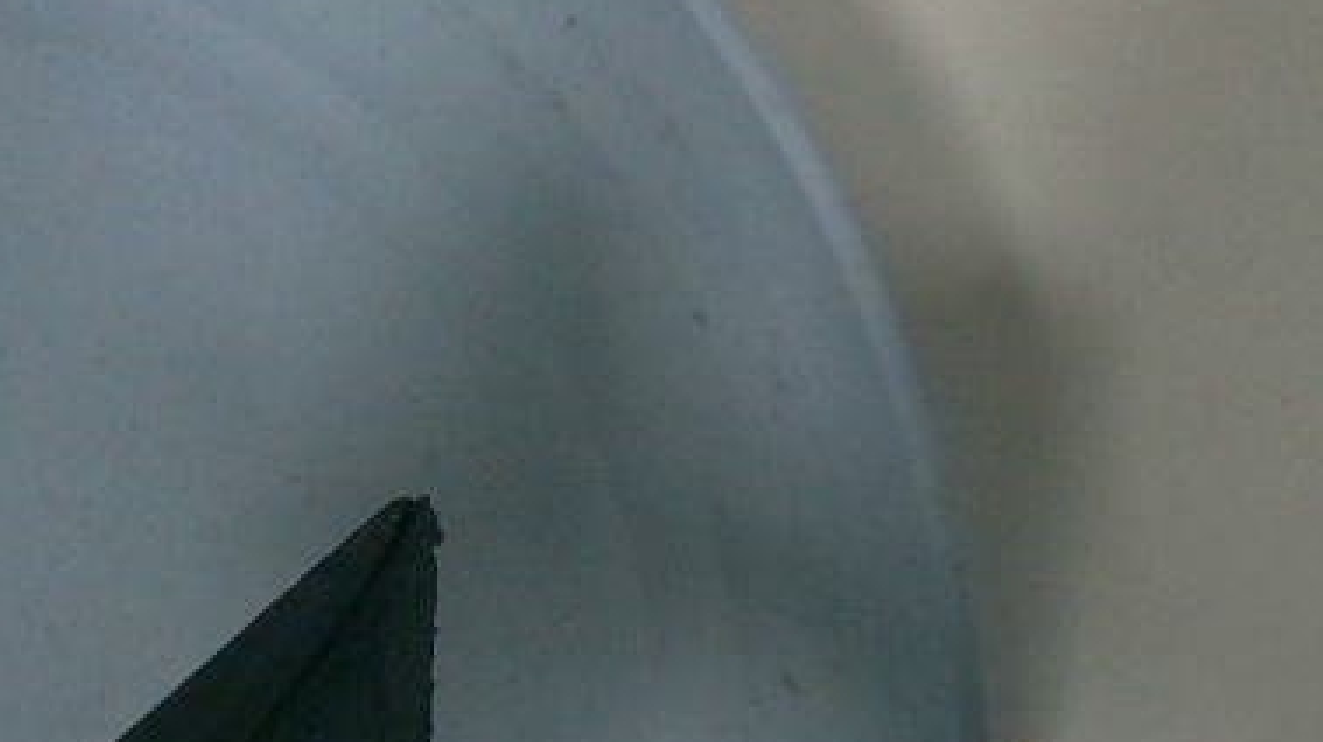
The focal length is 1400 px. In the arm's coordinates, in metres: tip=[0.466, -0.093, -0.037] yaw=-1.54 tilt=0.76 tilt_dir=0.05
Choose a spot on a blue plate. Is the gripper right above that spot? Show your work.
Blue plate: at (239, 152)
Where the gripper would land: (933, 509)
Gap right in the image ≈ -0.068 m
Gap up in the image ≈ 0.034 m
Image right, in the arm's axes = (cos(yaw), sin(yaw)) = (cos(-1.54), sin(-1.54)) = (0.031, -1.000)
Image up, in the arm's axes = (-sin(yaw), cos(yaw)) = (1.000, 0.031)
Move = gap right × image right + gap up × image up = -0.068 × (0.031, -1.000) + 0.034 × (1.000, 0.031) = (0.032, 0.069) m
Target = tip + move = (0.466, -0.093) + (0.032, 0.069) = (0.498, -0.024) m
Length of the move = √(0.032² + 0.069²) = 0.076 m
Lined up (within 0.02 m)? 0.076 ≥ 0.02, so no
